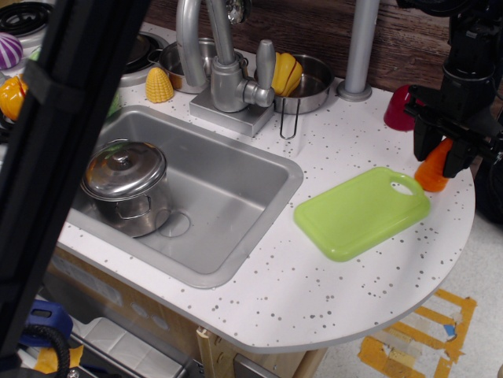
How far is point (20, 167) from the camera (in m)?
0.162
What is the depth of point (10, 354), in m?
0.195
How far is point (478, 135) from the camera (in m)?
0.420
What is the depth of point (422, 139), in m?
0.462
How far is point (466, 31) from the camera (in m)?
0.373
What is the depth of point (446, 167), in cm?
45.2
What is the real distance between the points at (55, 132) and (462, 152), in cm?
37.0
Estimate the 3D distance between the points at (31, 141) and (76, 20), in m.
0.042
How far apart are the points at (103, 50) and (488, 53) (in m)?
0.329
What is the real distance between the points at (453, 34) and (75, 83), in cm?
34.1
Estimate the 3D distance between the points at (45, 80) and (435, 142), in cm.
41.0
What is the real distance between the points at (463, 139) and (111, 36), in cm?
35.7
